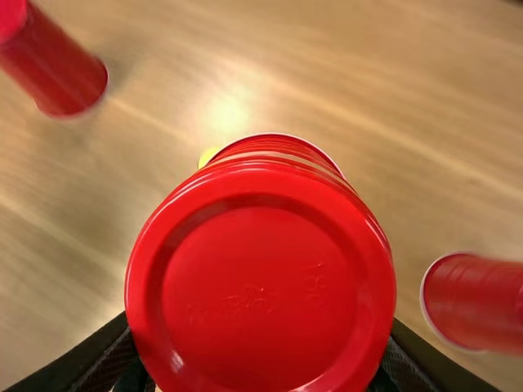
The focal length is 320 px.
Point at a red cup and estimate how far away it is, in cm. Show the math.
Position in the image: (64, 77)
Opposite edges: (20, 85), (65, 32)
Apparent size = √((65 − 20)² + (85 − 32)²) = 70 px
Physical size ≈ 7.2 cm
Distance = focal length × physical size ÷ apparent size = 320 × 7.2 ÷ 70 = 32.9 cm
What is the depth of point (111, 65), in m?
0.395
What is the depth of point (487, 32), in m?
0.382
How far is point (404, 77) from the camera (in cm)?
37.4
